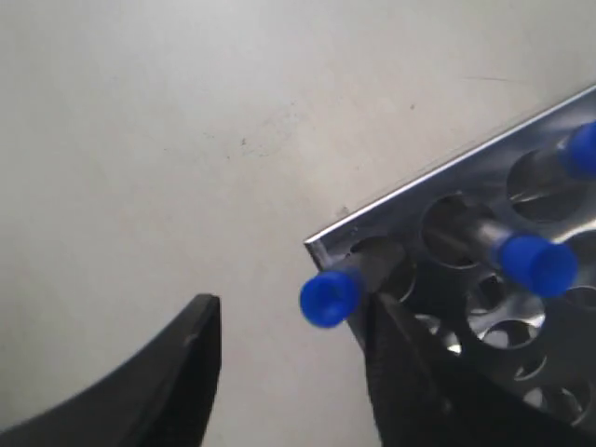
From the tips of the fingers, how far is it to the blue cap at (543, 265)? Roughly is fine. 6 cm
